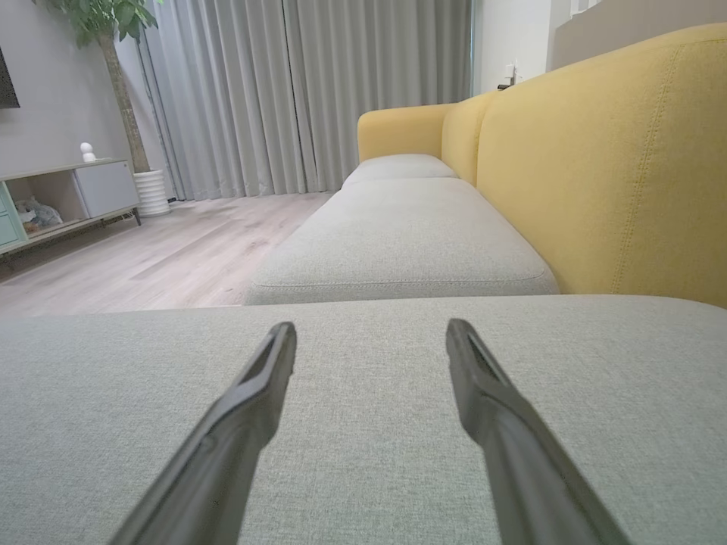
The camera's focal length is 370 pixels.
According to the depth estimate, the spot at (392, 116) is 275 centimeters from the camera.
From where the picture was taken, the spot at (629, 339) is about 34 centimeters away.
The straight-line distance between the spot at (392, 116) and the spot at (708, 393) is 277 centimeters.
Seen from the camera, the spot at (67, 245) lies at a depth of 249 centimeters.
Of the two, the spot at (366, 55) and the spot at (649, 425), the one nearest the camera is the spot at (649, 425).
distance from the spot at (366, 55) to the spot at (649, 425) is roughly 370 centimeters
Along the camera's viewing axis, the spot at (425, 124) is 267 centimeters out.
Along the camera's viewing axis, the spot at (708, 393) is 26 centimeters out.
